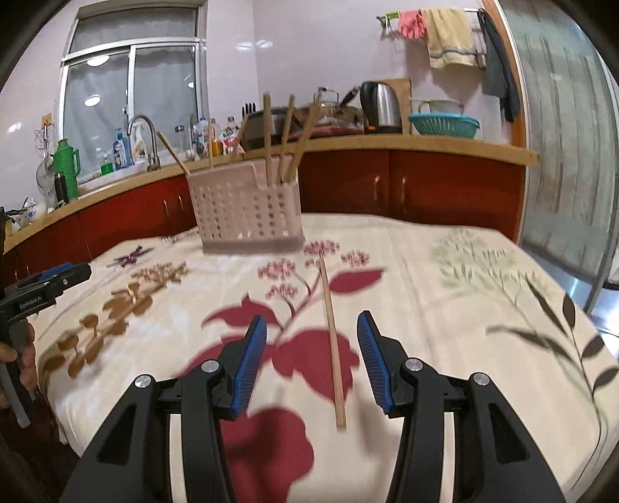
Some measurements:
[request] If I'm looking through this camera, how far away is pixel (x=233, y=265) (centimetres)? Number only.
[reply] 35.2
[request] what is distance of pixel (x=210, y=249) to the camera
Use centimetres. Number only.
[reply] 39.9
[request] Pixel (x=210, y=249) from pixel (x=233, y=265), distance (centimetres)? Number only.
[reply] 8.1
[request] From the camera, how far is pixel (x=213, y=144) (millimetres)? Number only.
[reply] 1223
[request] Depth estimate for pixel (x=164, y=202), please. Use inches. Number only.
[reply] 31.3
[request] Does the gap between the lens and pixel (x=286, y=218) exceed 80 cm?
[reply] No.
